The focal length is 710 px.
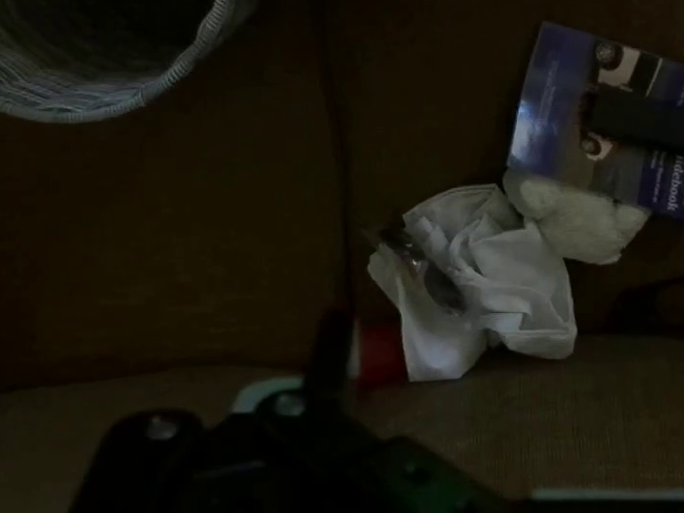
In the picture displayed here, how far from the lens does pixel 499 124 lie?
748 millimetres

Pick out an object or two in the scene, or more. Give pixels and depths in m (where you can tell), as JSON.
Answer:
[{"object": "backrest", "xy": [611, 414], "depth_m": 0.659}, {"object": "dark bar", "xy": [673, 128], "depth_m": 0.692}, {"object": "blue-covered book", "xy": [550, 119], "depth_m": 0.704}, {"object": "crumpled white cloth", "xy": [520, 289], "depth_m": 0.734}, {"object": "couch", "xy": [176, 231], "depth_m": 0.862}, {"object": "glasses", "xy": [441, 286]}]

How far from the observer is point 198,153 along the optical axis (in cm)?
82.4

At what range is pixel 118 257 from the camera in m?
0.890

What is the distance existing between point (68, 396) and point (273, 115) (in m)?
0.447

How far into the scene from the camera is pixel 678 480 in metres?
0.575

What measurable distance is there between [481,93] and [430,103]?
0.183 feet

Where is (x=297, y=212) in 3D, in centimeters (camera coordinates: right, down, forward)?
(-5.0, -5.1, 82.6)

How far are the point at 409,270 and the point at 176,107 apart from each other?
316mm

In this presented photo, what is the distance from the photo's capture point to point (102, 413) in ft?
2.839

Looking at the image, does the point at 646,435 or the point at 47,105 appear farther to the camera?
the point at 646,435

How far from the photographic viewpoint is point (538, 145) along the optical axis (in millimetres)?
699

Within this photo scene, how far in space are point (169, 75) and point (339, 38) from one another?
28.2 centimetres

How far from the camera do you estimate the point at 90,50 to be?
685 mm

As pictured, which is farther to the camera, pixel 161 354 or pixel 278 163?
pixel 161 354

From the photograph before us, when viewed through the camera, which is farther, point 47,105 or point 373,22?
point 373,22

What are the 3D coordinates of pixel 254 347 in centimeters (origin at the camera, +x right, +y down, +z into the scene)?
(-10.7, 11.3, 89.5)

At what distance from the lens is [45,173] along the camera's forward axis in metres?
0.871
